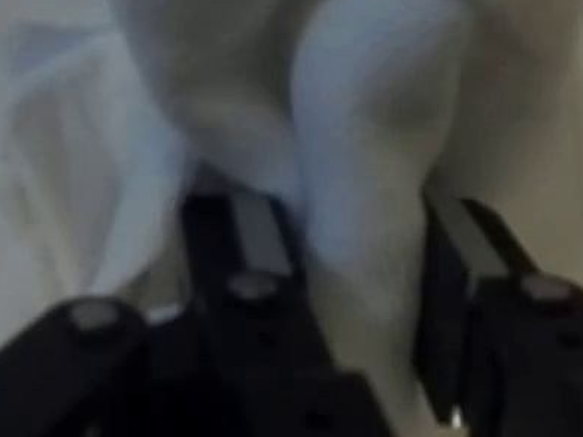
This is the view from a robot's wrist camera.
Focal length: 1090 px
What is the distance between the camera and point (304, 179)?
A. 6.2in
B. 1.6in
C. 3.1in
A

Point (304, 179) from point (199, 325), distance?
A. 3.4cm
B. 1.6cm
A

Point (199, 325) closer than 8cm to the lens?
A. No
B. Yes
A

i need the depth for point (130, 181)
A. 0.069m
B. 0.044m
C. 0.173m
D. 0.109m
C

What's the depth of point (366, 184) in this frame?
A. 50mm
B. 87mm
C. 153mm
C

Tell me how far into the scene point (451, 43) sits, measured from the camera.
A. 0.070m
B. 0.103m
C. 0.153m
C

